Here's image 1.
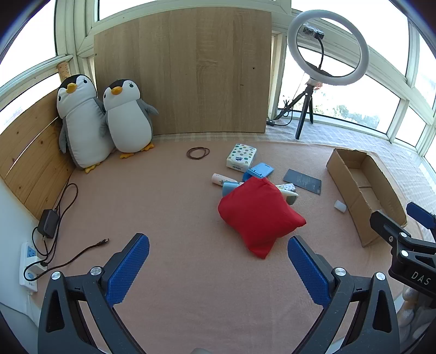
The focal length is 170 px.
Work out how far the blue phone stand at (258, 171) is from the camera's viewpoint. 36.3 cm
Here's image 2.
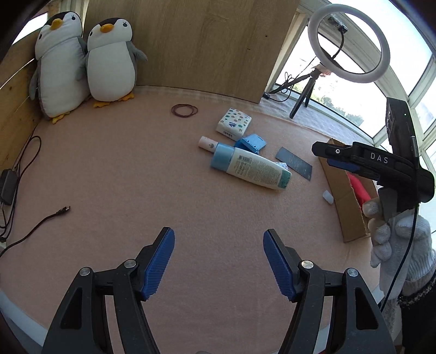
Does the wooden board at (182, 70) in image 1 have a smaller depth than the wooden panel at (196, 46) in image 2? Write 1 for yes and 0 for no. 0
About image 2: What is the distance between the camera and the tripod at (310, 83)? 40.2 cm
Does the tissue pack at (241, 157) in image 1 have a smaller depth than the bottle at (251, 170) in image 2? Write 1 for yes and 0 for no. 0
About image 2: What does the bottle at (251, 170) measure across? 4.7 cm
